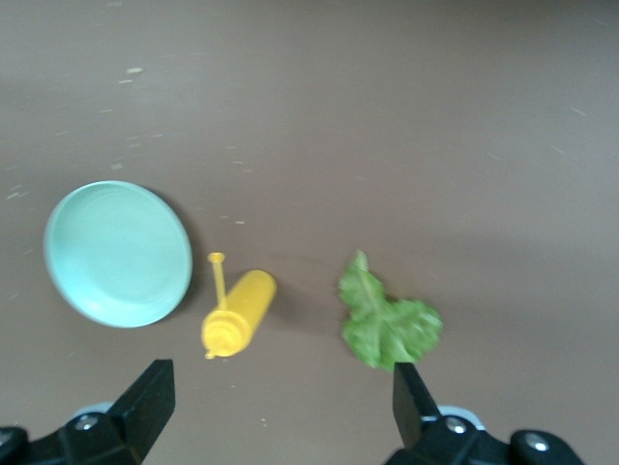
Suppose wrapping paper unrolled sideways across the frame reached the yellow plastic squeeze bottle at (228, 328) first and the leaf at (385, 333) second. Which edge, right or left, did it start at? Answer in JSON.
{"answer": "left"}
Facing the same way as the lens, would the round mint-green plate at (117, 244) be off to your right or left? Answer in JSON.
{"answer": "left"}
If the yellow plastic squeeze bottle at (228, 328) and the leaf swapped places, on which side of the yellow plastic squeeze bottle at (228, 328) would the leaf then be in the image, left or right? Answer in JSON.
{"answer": "left"}
